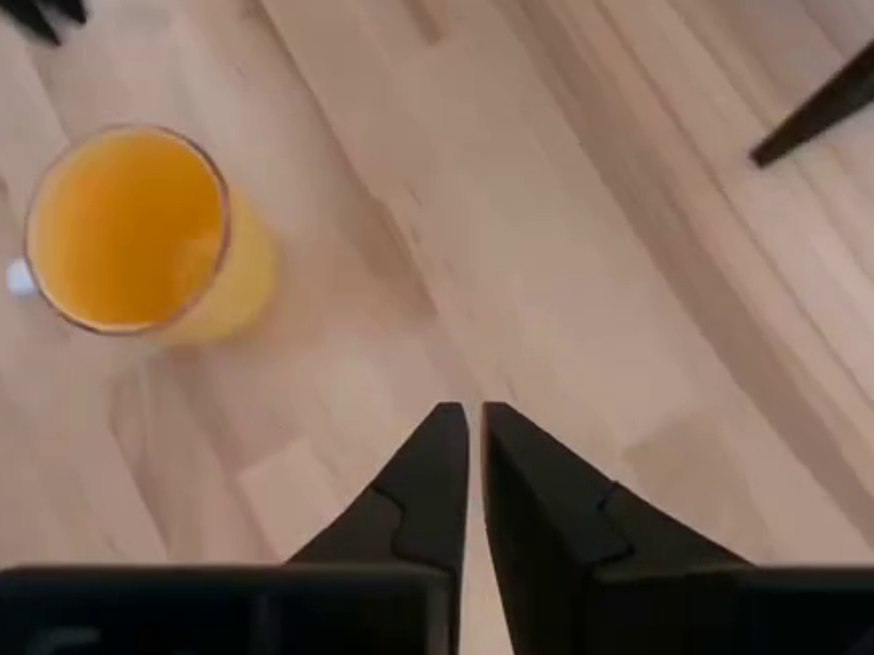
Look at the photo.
Query: How far do I need to slide sideways to line up with the cup? Use metres. Format: JSON Positive means right.
Result: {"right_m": -0.149}
Query: would 0.11 m of forward travel leave the gripper short of the cup
Format: JSON
Result: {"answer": true}
